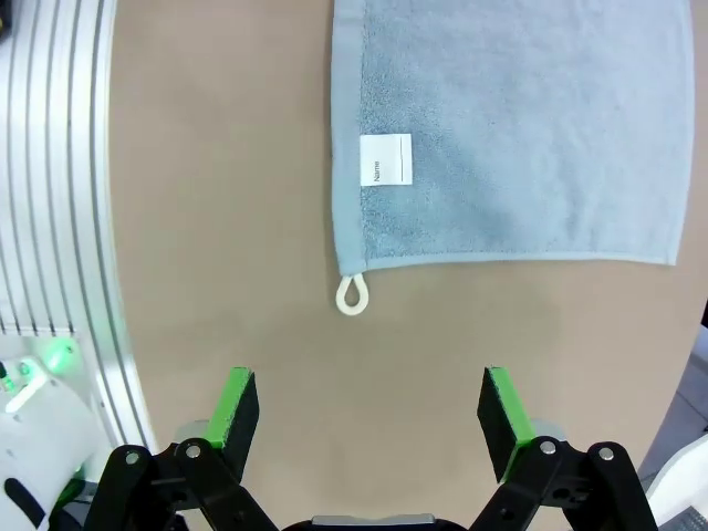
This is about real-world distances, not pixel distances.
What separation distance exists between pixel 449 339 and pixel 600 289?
14.8 cm

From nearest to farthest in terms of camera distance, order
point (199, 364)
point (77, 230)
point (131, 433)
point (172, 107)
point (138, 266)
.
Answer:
point (172, 107) < point (138, 266) < point (199, 364) < point (77, 230) < point (131, 433)

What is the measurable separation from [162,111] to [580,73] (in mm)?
296

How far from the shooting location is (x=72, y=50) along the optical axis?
29.1 centimetres

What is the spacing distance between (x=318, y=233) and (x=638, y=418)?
445mm

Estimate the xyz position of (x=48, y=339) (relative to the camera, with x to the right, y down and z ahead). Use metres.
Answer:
(-0.356, 0.077, 0.366)

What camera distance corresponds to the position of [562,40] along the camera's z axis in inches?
9.29

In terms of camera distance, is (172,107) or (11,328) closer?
(172,107)

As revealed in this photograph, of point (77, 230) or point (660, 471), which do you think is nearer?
point (77, 230)

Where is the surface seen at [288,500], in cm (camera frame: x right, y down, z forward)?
(-6.1, 20.8, 32.3)

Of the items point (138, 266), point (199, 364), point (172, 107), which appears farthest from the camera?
point (199, 364)

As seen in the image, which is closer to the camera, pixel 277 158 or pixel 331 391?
pixel 277 158

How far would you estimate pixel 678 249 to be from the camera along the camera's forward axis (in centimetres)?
31.2

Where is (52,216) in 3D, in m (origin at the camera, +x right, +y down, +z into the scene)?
(-0.320, -0.059, 0.338)

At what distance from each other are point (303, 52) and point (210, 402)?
251 millimetres

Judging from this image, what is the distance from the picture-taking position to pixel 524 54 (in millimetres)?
236

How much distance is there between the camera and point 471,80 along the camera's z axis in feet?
0.780

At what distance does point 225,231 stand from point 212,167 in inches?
1.62

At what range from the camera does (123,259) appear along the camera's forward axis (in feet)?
0.778

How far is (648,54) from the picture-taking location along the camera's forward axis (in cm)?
24.7

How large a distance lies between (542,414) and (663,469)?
18.22 inches

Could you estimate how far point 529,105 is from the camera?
0.814 ft

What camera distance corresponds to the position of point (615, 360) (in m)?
0.338
